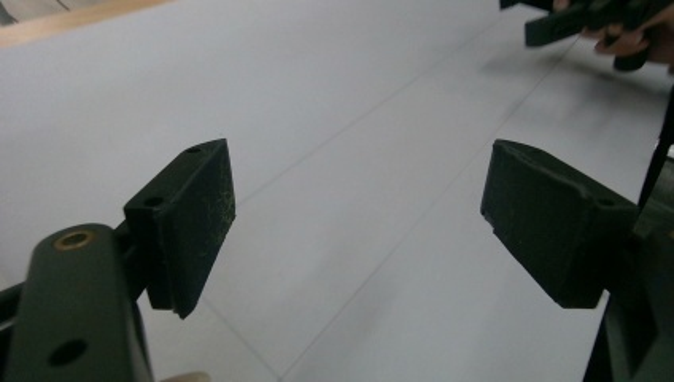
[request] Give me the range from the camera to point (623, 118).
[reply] Approximately 31.7 centimeters.
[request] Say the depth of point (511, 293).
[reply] I'd say 19.2 centimeters.
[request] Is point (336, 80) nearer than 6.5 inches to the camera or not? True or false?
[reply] false
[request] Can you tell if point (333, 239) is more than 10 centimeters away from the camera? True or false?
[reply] true
